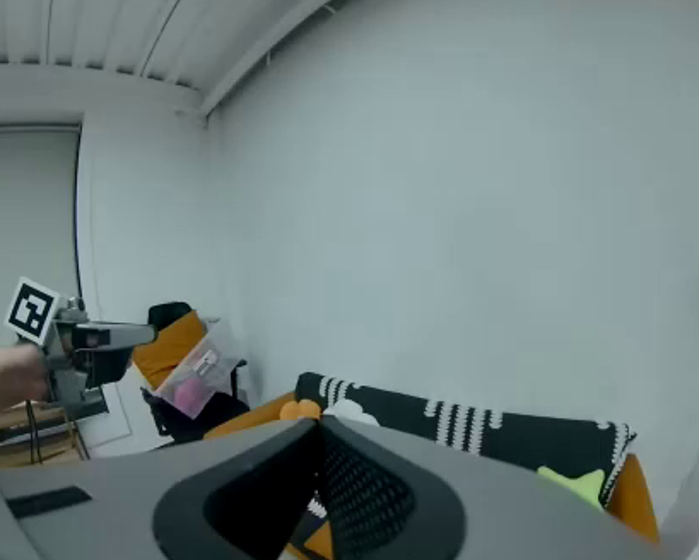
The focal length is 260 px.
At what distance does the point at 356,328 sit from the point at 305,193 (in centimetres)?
81.2

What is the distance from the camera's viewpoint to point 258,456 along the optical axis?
0.072 metres

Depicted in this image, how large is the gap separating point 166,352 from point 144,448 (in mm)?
830

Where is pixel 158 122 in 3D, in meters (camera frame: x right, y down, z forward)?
(-1.537, -1.331, 1.616)

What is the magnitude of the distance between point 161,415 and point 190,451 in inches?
67.12

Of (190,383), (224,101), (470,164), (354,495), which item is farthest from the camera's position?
(224,101)

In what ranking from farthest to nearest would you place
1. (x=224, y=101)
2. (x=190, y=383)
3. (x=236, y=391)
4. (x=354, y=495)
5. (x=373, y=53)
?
(x=224, y=101)
(x=236, y=391)
(x=190, y=383)
(x=373, y=53)
(x=354, y=495)

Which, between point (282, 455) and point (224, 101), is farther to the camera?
point (224, 101)

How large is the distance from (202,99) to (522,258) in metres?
2.765

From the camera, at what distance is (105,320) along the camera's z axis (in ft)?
4.159

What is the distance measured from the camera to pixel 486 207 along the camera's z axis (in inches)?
35.43

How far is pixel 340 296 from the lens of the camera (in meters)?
1.336

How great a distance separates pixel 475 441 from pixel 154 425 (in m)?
2.041

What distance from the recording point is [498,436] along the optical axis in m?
0.831

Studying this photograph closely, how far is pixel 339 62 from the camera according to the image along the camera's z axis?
1218mm

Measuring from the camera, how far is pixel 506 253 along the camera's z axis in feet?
2.852

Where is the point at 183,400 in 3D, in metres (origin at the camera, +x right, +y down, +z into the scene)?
(-0.943, 0.695, 1.225)

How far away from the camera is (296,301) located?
5.049ft

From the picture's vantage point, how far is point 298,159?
145.5cm

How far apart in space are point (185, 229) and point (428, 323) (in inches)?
72.98

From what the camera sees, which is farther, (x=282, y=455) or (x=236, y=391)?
(x=236, y=391)

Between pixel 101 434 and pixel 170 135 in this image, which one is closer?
pixel 101 434

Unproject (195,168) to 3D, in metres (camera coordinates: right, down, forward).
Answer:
(-1.280, -0.966, 1.879)
